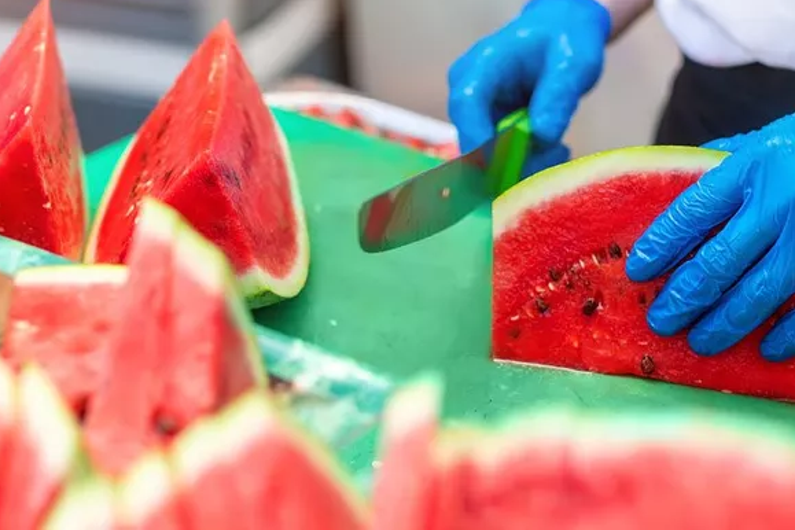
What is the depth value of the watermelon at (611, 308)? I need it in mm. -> 1027 millimetres or so.
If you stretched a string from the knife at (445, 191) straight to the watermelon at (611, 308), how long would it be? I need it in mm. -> Roughly 128 millimetres in a straight line.
